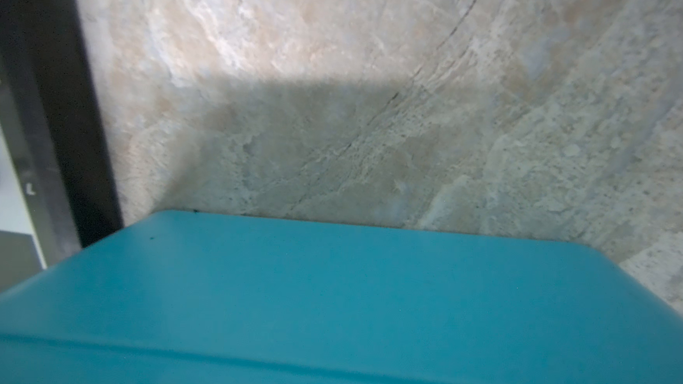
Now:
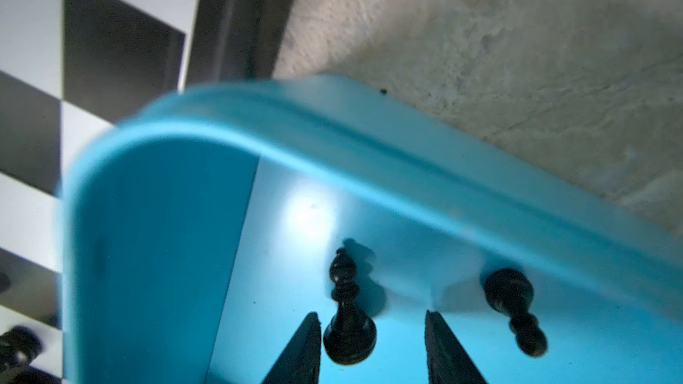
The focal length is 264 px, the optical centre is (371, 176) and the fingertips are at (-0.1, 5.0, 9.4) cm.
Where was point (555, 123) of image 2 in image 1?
[329, 185]
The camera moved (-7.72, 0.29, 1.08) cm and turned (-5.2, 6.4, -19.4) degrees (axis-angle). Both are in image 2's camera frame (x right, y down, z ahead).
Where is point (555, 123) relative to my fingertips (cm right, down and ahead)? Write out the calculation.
Same point in image 1: (329, 185)
Lens distortion: small
Without the rotation = (329, 185) rotated by (5.2, -6.4, 19.4) degrees = (302, 141)
Shift in x = 302 - 555 = -253 px
Pixels from centre = 302 - 371 = -69 px
Depth = (focal length × move right - pixels from centre × move ahead) / shift = (264 × (-7.72) - (-69) × 1.08) / (-253) = (-2038.08 - (-74.52)) / (-253) = -1963.56 / (-253) = 7.8 cm
Right of the camera = (x - centre x) × depth / focal length = (555 - 371) × 7.8 / 264 = 5.4 cm
Down from the camera = (y - centre y) × depth / focal length = (123 - 176) × 7.8 / 264 = -1.6 cm
Offset = (right, down, depth) - fingertips = (5.4, -1.6, 7.8) - (-0.1, 5.0, 9.4) = (5.5, -6.6, -1.6) cm
Would closing now pinch that exact spot? no
